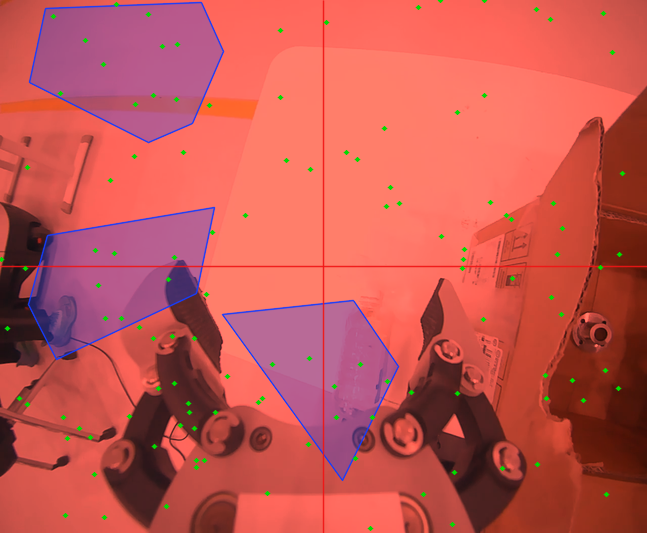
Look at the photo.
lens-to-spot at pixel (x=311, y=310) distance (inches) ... 15.8
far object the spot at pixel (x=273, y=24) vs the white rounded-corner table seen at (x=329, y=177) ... spot at pixel (x=273, y=24)
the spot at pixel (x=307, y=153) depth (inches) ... 16.8
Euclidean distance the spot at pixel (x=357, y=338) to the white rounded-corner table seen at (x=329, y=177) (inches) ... 10.6
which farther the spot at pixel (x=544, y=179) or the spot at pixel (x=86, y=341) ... spot at pixel (x=86, y=341)
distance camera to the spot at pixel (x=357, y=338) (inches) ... 13.8
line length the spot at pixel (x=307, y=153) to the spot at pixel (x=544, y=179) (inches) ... 14.8
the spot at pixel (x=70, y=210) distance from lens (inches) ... 51.9
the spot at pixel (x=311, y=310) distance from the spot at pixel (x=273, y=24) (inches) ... 61.2
